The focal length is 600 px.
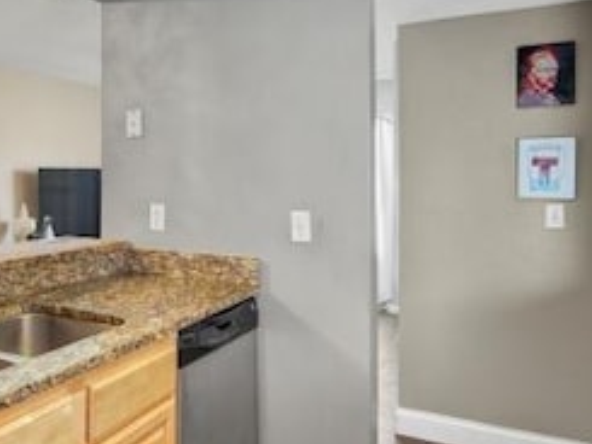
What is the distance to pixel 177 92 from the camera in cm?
249

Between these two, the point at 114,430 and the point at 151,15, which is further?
the point at 151,15

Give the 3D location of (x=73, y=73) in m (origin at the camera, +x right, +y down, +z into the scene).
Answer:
(-2.43, -1.62, 6.03)

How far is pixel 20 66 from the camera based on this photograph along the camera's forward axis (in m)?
5.38

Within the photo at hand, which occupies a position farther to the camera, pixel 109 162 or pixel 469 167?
pixel 469 167

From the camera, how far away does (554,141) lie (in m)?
3.12

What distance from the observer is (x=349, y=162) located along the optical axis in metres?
2.31

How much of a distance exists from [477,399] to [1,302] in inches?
94.7

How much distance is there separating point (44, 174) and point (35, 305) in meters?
4.42

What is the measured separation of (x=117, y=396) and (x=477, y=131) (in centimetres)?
235

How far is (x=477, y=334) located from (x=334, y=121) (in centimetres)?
152

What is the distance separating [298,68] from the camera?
2351 mm

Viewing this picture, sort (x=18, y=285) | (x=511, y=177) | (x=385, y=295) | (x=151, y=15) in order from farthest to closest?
(x=385, y=295)
(x=511, y=177)
(x=151, y=15)
(x=18, y=285)

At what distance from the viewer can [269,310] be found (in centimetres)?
243

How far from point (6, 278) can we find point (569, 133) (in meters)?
2.57

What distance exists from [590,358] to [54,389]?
102 inches

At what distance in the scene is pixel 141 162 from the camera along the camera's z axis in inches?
101

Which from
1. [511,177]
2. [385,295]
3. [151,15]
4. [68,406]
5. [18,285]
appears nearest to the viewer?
[68,406]

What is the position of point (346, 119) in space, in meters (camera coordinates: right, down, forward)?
(0.15, -0.39, 2.31)

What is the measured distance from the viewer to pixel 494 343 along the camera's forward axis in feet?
10.8

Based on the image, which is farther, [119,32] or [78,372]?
[119,32]

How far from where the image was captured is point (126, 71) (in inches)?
101

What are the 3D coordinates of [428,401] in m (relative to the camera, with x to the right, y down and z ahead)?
(0.61, 0.91, 3.40)
